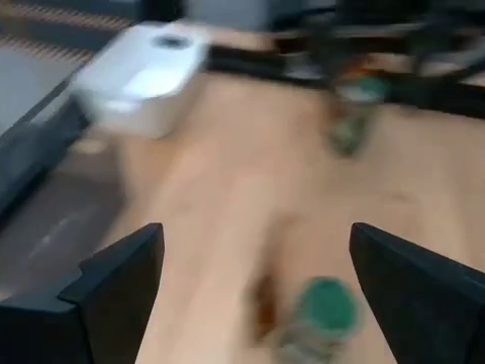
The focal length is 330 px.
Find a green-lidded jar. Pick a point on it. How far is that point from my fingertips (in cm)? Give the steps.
Where the fingertips would meet: at (255, 242), depth ≈ 11.0 cm
Green-lidded jar: at (319, 328), depth ≈ 21.7 cm
Ahead = object depth − fingertip depth = 21.7 − 11.0 = 10.7 cm
Right of the fingertips ≈ 5.3 cm
Down from the fingertips ≈ 7.6 cm
Total distance = √(ahead² + right² + down²) = √(10.7² + 5.3² + 7.6²) = 14.2 cm
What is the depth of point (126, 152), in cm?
47.4
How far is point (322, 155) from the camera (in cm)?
47.6
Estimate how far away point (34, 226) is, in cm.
38.9
